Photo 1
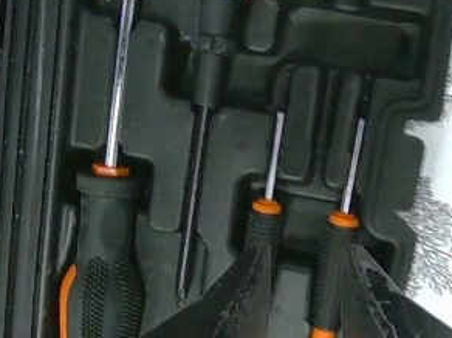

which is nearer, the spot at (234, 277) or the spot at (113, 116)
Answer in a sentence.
In the depth comparison of the spot at (234, 277) and the spot at (113, 116), the closer one is the spot at (234, 277).
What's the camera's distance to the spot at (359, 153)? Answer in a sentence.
The range from the camera to the spot at (359, 153) is 0.219 meters.
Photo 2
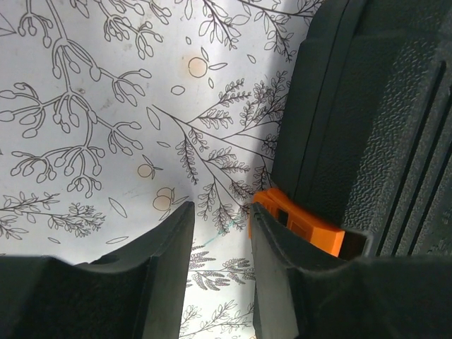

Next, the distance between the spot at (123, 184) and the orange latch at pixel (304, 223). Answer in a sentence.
The spot at (123, 184) and the orange latch at pixel (304, 223) sit about 0.086 meters from each other.
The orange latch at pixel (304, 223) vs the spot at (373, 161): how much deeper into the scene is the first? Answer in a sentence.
The extra depth of the orange latch at pixel (304, 223) over the spot at (373, 161) is 0.021 meters.
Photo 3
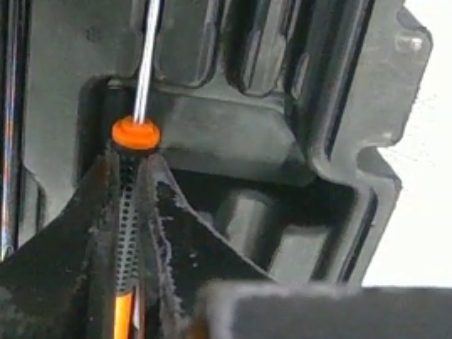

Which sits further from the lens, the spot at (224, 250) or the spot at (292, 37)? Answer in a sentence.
Of the spot at (292, 37) and the spot at (224, 250), the one farther from the camera is the spot at (292, 37).
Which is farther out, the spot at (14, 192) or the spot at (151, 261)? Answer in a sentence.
Of the spot at (14, 192) and the spot at (151, 261), the camera is farther from the spot at (14, 192).
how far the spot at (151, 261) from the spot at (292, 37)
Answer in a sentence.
The spot at (151, 261) and the spot at (292, 37) are 0.068 meters apart.
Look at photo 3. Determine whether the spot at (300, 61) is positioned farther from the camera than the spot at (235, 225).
no
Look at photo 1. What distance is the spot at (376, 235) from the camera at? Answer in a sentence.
The spot at (376, 235) sits 0.216 meters from the camera.
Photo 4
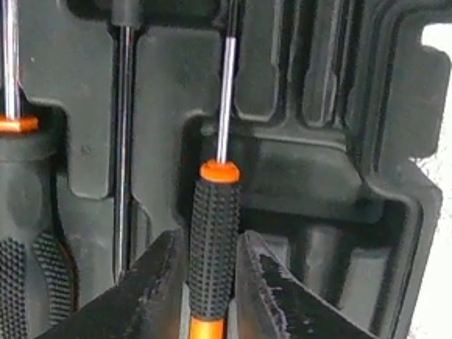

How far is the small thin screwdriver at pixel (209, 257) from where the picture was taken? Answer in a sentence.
The small thin screwdriver at pixel (209, 257) has a depth from the camera of 0.171 meters.
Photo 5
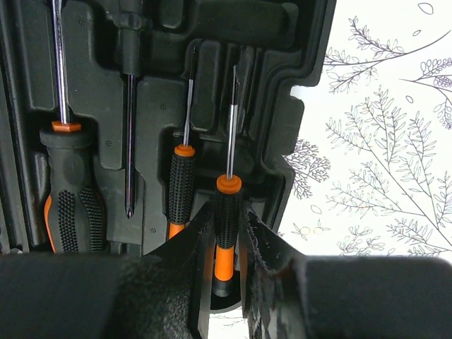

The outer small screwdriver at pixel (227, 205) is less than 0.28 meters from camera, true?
yes
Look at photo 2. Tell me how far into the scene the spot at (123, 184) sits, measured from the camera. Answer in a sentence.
The spot at (123, 184) lies at roughly 0.132 meters from the camera.
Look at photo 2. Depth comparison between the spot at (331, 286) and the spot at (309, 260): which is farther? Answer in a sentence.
Between the spot at (331, 286) and the spot at (309, 260), the one lying at greater depth is the spot at (309, 260).
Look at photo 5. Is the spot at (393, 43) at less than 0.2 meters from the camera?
yes
